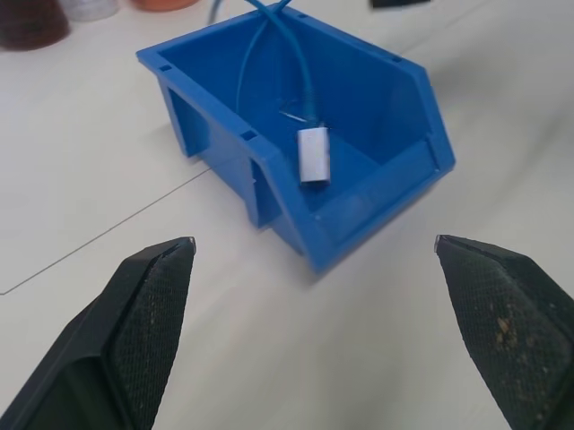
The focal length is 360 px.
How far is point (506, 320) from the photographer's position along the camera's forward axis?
0.235 ft

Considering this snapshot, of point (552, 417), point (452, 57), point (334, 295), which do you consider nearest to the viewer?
point (552, 417)

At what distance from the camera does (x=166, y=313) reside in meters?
0.080

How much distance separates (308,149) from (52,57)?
0.309 metres

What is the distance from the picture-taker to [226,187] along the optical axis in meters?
0.247

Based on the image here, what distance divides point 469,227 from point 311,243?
0.384ft

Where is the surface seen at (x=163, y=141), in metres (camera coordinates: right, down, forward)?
(-0.096, -0.059, 0.276)

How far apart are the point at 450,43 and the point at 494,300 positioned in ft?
1.222

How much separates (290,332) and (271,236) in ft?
0.203

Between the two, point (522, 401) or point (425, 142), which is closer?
point (522, 401)

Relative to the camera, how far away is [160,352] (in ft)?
0.246

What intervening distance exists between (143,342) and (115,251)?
0.555ft

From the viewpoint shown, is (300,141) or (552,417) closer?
(552,417)

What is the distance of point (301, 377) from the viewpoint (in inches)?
6.76

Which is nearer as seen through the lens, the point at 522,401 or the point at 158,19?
the point at 522,401

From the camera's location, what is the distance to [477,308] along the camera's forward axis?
0.082 m

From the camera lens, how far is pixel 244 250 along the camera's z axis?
0.216m

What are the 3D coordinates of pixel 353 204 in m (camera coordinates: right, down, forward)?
(0.035, -0.006, 0.185)

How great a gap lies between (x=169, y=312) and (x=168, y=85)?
0.540 ft

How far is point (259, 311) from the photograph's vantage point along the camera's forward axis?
19.2 centimetres

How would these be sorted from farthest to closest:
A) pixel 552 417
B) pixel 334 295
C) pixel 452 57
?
pixel 452 57, pixel 334 295, pixel 552 417

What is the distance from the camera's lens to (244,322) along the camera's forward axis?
18.8cm

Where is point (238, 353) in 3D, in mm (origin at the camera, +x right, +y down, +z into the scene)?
(-25, 70, 178)
